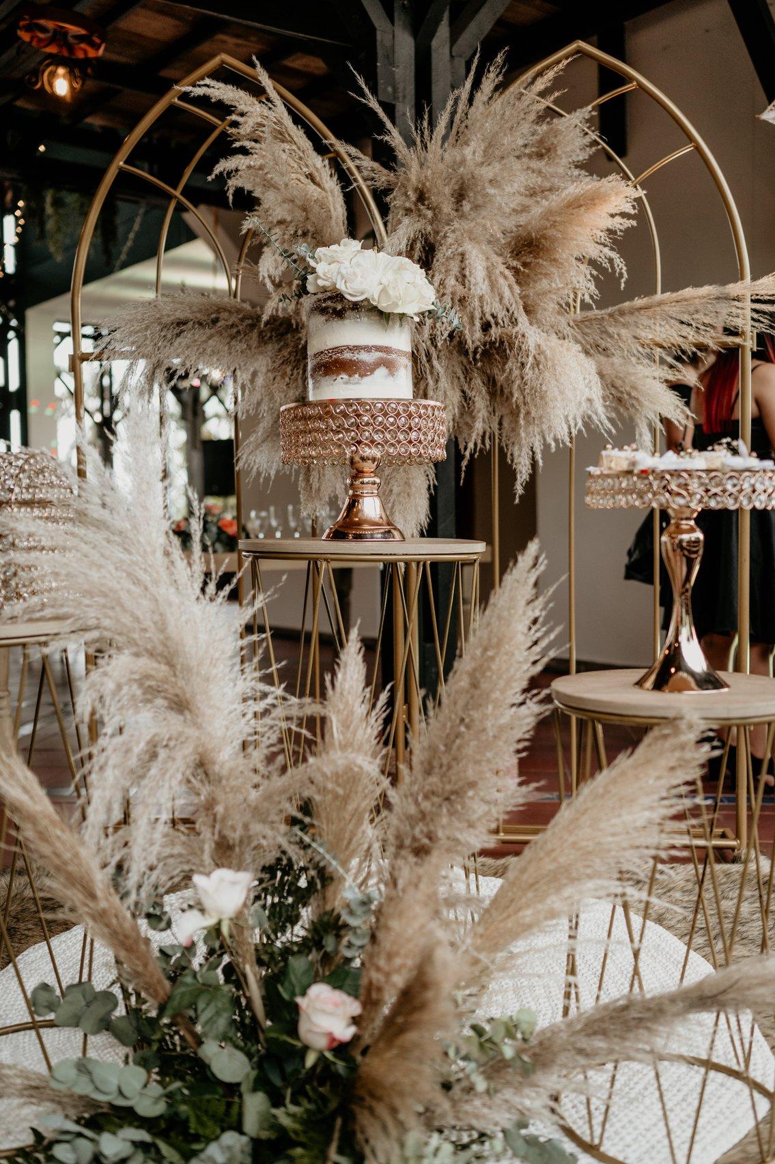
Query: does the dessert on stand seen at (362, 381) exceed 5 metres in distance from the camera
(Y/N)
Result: N
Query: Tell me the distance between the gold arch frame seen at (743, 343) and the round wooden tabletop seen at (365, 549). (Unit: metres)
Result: ~0.92 metres
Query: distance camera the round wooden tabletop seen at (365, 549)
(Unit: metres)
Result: ~2.42 metres
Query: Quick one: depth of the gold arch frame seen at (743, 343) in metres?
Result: ~2.88 metres
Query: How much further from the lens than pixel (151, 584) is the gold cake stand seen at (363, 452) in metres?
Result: ~1.04 metres
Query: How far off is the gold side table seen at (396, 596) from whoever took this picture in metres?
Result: ~2.62 metres
